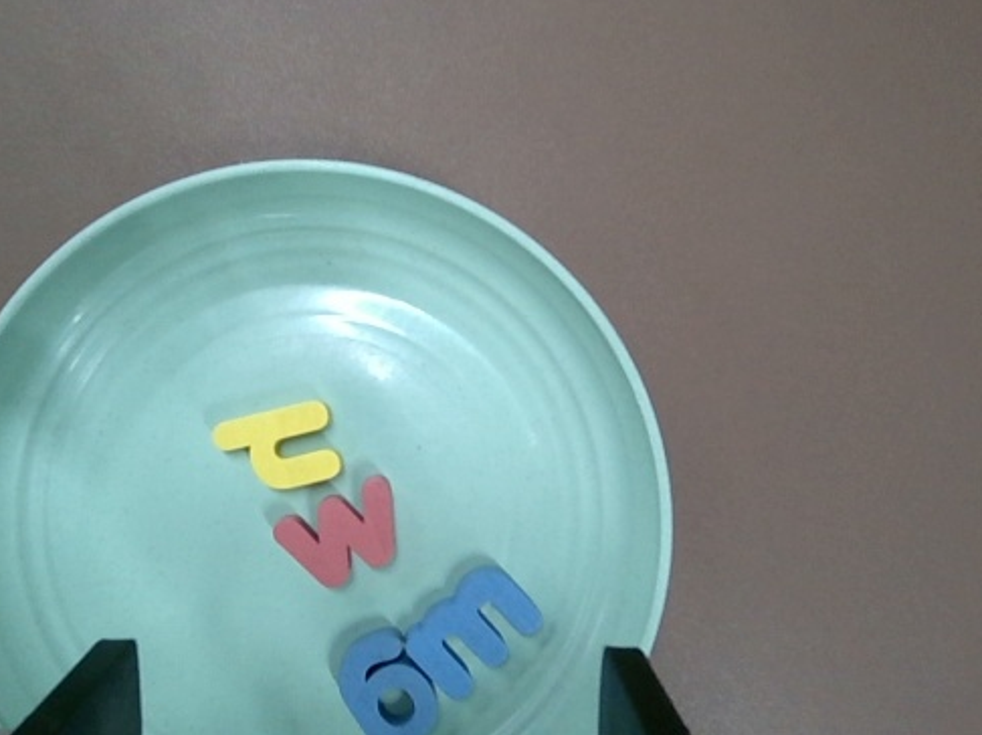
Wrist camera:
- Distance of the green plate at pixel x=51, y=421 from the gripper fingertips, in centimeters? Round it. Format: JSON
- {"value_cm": 12}
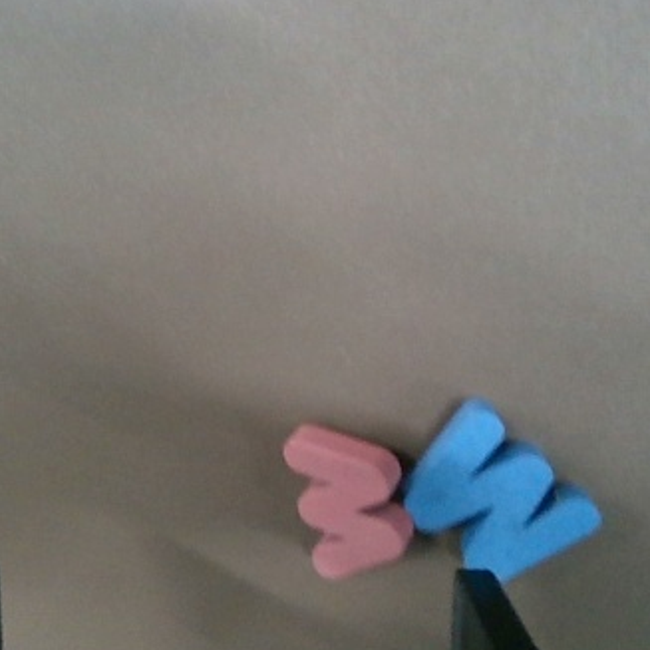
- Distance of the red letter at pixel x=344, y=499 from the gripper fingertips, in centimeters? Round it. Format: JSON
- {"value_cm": 3}
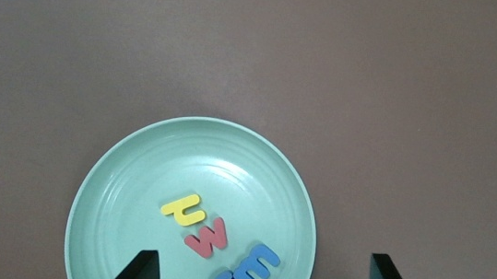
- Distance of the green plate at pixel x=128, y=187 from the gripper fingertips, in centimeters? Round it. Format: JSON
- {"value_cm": 19}
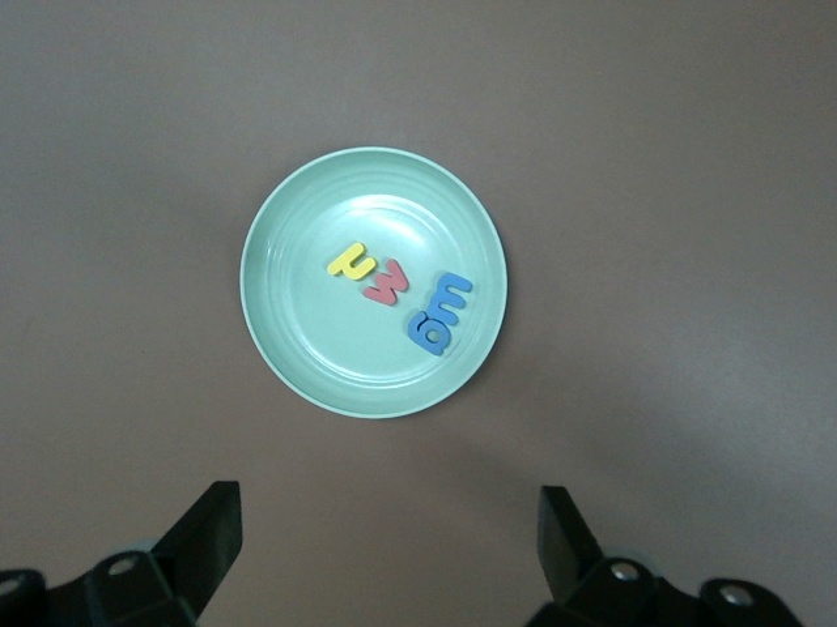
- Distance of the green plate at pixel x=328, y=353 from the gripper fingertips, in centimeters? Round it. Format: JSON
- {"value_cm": 25}
